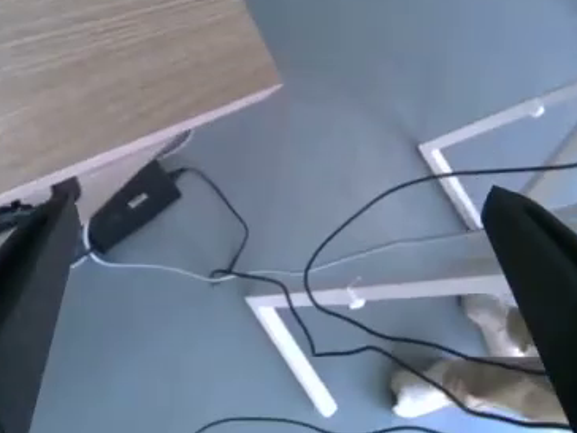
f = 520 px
Is the point at (303, 91) less than 72 centimeters from the camera? True or false? Answer: false
Could you estimate how far the grey floor located at (398, 46) is from the camera? [centimeters] Answer: 154.0
From the viewpoint of this shot, is the point at (179, 402) under 200 centimeters away? True or false? Answer: true
am i right that the point at (227, 203) is further from camera than the point at (482, 56)
True or false? Answer: false
How much distance separates the camera from the point at (35, 232)? [centimeters] Answer: 9.8
